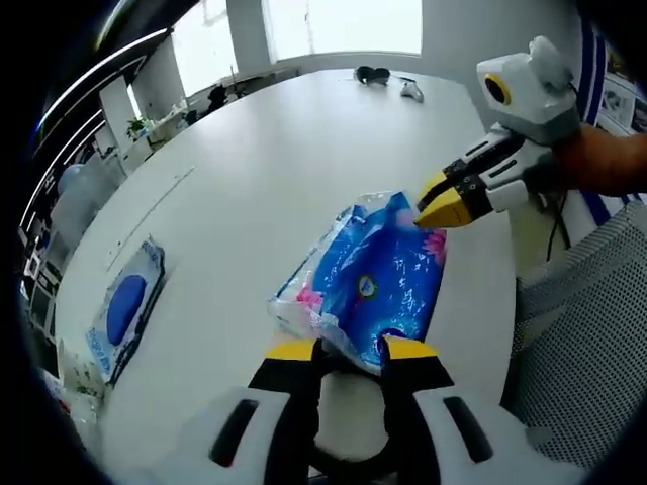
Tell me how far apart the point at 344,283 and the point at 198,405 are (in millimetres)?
167

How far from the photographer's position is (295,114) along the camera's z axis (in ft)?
1.54

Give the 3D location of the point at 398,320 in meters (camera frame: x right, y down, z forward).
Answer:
(0.036, 0.047, 0.133)

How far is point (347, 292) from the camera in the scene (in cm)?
13.5

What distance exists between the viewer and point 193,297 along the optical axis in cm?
17.6

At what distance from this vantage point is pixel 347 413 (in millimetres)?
115

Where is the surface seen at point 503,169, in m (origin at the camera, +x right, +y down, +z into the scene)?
(0.120, -0.060, 0.119)

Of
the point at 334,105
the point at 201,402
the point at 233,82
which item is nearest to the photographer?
the point at 201,402

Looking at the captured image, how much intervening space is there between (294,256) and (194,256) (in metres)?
0.13

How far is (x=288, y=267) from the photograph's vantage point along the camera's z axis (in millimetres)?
191

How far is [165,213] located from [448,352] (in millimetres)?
436

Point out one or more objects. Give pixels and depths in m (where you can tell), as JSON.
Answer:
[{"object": "white table", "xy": [272, 152], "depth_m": 0.338}, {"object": "mesh chair", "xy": [587, 334]}, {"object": "flat pouch", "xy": [127, 309]}, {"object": "blue pack", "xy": [369, 278], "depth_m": 0.149}]

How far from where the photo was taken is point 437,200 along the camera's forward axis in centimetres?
15.9

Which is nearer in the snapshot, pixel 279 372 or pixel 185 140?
pixel 279 372

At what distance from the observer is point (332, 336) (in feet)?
0.36

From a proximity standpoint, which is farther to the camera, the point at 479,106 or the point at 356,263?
the point at 479,106

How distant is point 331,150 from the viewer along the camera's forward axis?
32.0 cm

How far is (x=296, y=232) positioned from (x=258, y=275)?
5.9cm
